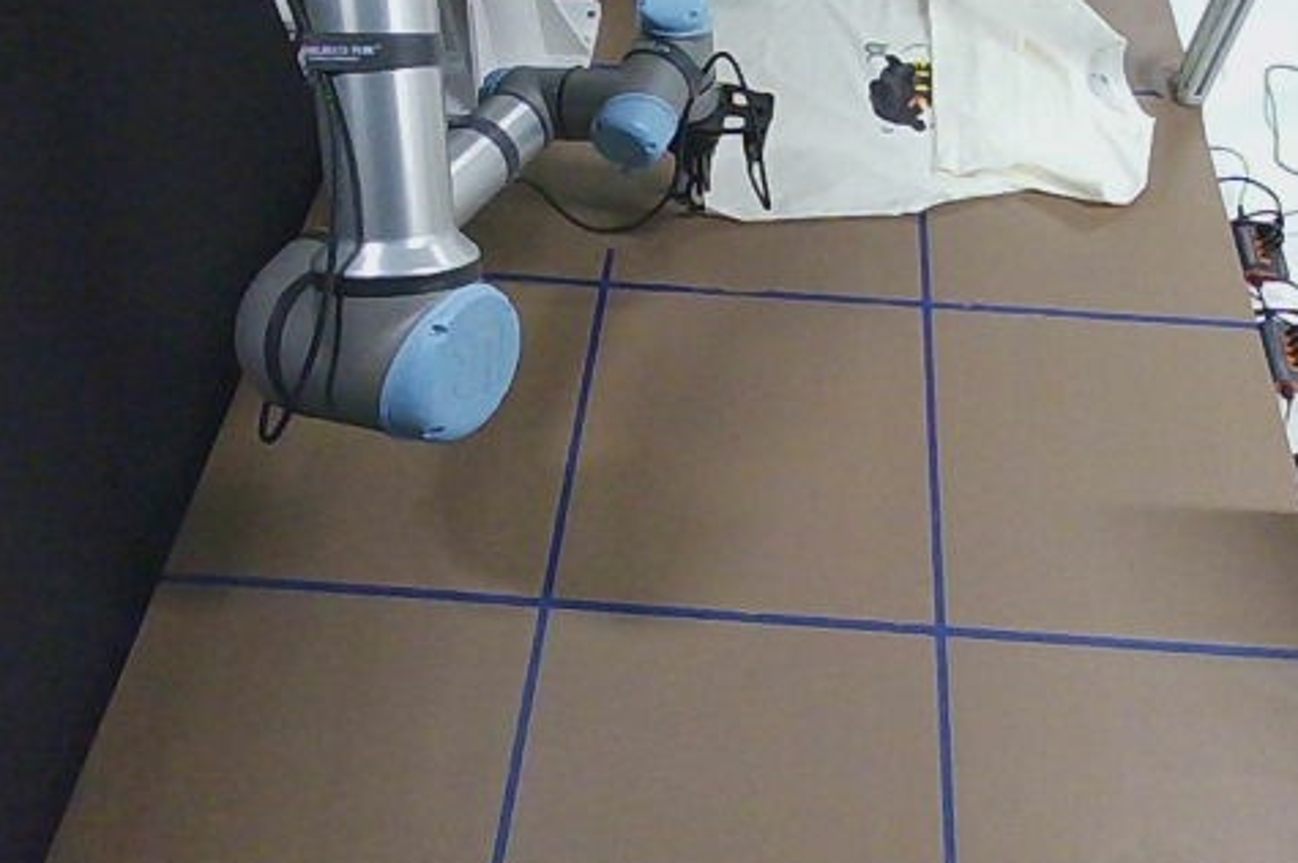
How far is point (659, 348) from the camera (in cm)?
119.6
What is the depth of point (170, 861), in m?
0.888
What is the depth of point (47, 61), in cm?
87.4
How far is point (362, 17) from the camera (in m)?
0.639
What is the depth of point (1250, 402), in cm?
115.7
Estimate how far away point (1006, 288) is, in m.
1.254
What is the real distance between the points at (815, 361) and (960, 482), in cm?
21.7
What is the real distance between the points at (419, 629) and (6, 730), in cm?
35.5
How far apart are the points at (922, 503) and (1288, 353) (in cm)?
55.8
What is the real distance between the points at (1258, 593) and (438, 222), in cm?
87.7
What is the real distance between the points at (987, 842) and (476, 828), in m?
0.456
